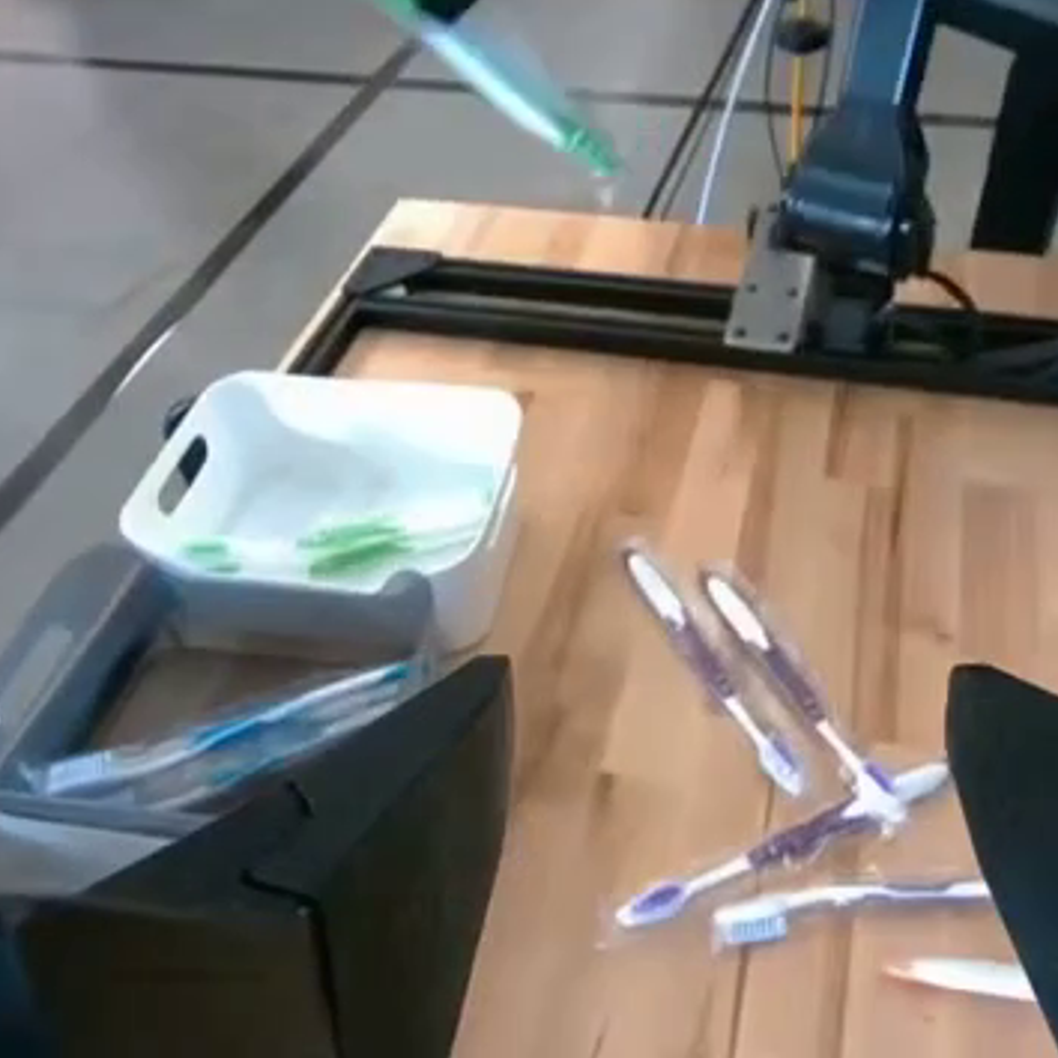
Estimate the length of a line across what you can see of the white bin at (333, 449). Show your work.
True size: about 21.0 cm
Edge pixels: (131, 490), (513, 521)
Size in pixels = sqrt((513 - 131)^2 + (521 - 490)^2) = 383 px
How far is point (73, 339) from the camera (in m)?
2.13
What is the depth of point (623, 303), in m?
0.74
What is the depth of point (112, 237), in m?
2.41
